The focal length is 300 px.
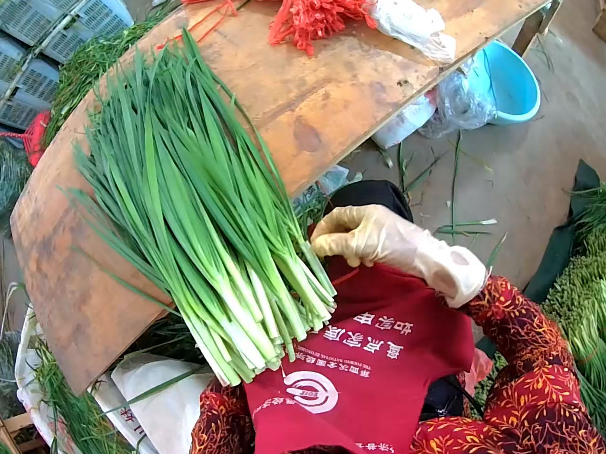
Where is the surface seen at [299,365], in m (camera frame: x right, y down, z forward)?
(-0.003, 0.161, 0.316)

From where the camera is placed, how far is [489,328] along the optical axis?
0.261m

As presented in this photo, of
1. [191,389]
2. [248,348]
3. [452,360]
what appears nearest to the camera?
[248,348]

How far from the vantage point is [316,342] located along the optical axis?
0.337 metres

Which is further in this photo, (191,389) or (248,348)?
(191,389)

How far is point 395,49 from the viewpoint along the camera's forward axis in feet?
1.071

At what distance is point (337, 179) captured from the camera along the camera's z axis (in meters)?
0.737

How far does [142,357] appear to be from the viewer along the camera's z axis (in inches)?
16.85

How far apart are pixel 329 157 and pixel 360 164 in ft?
1.703

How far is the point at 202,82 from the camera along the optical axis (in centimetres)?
34.5

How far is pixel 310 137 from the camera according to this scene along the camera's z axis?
32.5cm

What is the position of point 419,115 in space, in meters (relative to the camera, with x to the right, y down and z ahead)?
(0.310, -0.298, 0.701)

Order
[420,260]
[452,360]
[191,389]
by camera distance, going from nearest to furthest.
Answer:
[420,260] → [452,360] → [191,389]

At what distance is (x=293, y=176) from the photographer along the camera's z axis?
0.324 m

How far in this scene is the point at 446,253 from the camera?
0.253 metres

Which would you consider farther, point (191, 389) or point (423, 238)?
point (191, 389)

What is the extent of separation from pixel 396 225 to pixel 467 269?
8.3cm

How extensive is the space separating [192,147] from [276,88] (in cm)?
13.7

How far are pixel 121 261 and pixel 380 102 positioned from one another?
0.399 metres

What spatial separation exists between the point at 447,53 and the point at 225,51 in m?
0.312

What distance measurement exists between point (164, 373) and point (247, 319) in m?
0.324

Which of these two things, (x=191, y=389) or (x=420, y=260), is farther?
(x=191, y=389)

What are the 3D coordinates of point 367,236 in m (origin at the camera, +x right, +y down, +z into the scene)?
(0.061, 0.009, 0.275)
